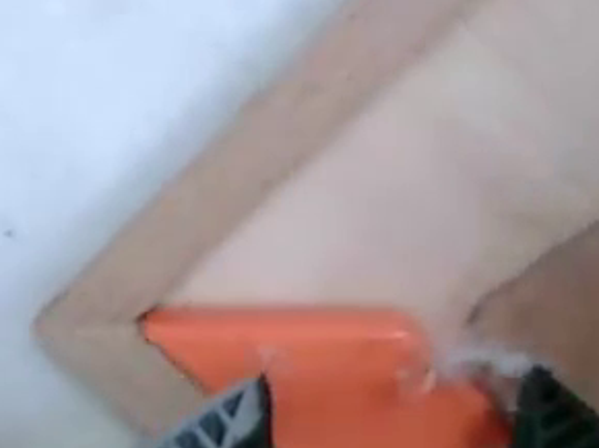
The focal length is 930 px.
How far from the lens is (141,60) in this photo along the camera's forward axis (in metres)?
0.120

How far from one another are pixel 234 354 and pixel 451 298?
0.101ft

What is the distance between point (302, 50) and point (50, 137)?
3.5 centimetres

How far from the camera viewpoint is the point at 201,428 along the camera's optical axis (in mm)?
114

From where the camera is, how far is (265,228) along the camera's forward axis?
0.125 meters

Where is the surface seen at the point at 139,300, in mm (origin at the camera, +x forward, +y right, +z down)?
(127, -22, 10)

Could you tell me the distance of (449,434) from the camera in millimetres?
132

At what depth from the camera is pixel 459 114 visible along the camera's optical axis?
12.0cm

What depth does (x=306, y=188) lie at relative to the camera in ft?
0.405

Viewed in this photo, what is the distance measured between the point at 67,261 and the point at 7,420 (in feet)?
0.086

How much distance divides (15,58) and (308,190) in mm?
41

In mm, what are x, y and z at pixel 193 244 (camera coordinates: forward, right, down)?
(125, -14, 3)

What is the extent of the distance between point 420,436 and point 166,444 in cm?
4.0

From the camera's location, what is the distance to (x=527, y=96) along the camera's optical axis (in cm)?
11.9

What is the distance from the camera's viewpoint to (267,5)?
11.8 cm

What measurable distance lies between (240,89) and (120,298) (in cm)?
3.3

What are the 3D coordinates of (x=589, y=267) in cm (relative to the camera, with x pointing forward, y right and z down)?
(12.4, 3.9, 0.6)

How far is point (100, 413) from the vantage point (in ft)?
0.441
